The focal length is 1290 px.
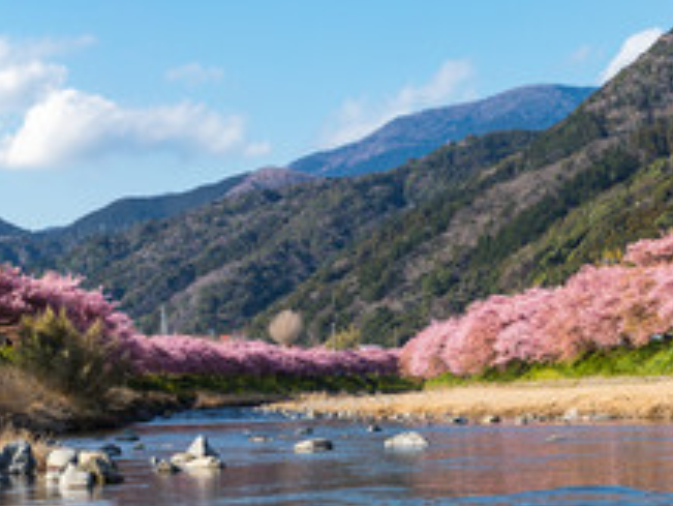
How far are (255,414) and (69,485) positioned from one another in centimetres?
4625

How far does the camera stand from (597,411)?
42.1 m

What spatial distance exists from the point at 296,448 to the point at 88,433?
47.0 ft

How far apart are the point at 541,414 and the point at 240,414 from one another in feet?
77.9

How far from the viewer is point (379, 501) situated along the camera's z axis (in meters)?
16.2

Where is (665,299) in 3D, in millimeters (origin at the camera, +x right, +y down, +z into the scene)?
(19635, 2814, 80034)

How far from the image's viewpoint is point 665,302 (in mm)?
79325

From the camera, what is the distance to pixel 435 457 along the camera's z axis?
977 inches

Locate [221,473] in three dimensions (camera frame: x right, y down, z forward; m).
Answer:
(-1.99, 3.78, 22.07)

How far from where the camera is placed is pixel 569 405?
45009 millimetres

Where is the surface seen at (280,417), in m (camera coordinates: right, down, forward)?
(-2.58, 7.44, 58.43)

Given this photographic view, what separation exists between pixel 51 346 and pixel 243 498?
108 feet

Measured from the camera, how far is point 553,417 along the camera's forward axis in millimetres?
43170

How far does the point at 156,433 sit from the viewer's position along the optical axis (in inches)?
1620

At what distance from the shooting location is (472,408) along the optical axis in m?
48.5

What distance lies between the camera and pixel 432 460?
78.4 ft
